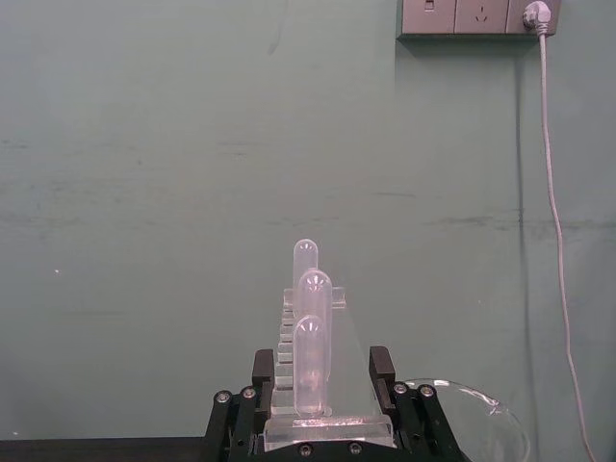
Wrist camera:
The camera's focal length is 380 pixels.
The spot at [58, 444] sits 48.0cm from the camera.
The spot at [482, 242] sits 70.2cm from the camera.
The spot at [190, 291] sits 72.4cm from the camera.
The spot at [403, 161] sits 67.3cm from the camera.
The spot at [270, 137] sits 65.7cm from the camera.
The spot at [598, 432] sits 80.8cm from the camera.
